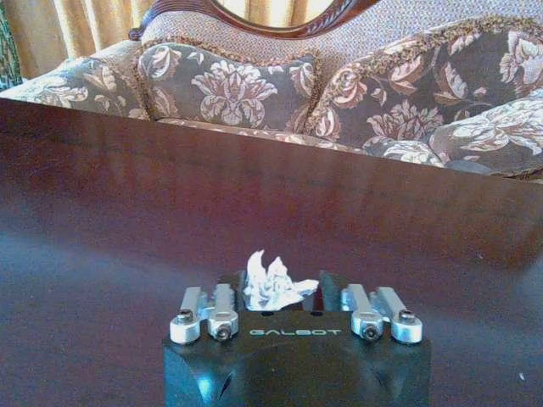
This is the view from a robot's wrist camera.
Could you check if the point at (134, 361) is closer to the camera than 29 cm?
yes
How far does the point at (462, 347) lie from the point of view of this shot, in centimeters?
20 cm
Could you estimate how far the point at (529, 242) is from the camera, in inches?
11 in
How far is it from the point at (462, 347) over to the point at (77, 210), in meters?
0.29 m
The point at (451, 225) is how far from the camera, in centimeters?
28 cm
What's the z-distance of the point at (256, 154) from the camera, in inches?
14 in
